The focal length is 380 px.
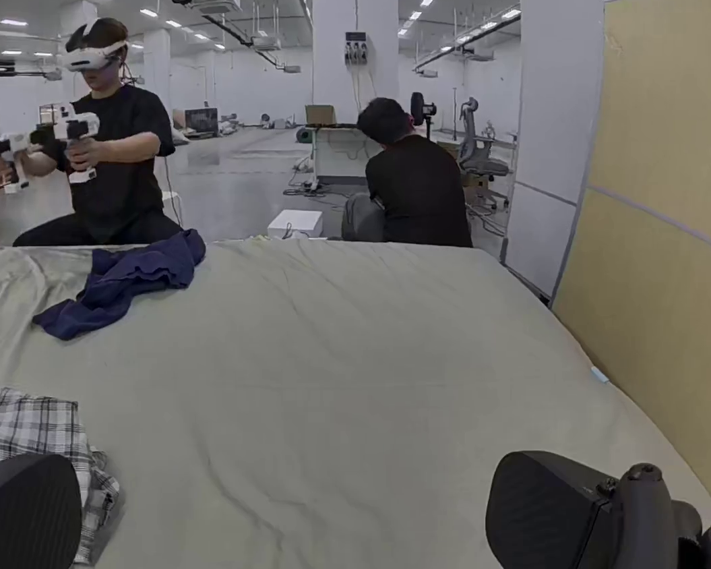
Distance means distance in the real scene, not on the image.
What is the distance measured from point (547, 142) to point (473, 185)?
8.191 ft

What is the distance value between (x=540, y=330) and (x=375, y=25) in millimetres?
4223

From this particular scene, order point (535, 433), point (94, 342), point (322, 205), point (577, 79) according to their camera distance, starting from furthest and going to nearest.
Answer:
point (322, 205)
point (577, 79)
point (94, 342)
point (535, 433)

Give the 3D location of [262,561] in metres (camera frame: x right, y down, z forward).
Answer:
(-0.083, 0.291, 0.323)

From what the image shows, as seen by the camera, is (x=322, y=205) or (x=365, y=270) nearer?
(x=365, y=270)

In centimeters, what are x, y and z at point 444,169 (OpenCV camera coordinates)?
(38.4, -47.5, 154.5)

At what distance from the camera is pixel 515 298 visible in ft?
3.12

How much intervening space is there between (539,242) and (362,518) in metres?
1.91

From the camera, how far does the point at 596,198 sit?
3.711ft

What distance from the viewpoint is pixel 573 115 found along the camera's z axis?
1.55 meters

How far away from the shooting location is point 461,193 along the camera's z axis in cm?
158.9

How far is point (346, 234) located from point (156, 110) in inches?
39.00

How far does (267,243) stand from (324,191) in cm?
316.5

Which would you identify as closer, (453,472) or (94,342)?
(453,472)

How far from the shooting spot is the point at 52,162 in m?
1.06

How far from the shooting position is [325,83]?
397.4 cm

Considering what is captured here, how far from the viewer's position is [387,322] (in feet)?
2.61

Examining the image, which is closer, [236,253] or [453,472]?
[453,472]

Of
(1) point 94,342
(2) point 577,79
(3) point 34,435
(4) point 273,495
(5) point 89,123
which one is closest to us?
(3) point 34,435

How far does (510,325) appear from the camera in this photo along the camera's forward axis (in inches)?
32.40

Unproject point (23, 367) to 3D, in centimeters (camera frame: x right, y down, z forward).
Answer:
(-60.5, 16.6, 51.3)

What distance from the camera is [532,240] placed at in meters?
2.00

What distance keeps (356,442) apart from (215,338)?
351 millimetres
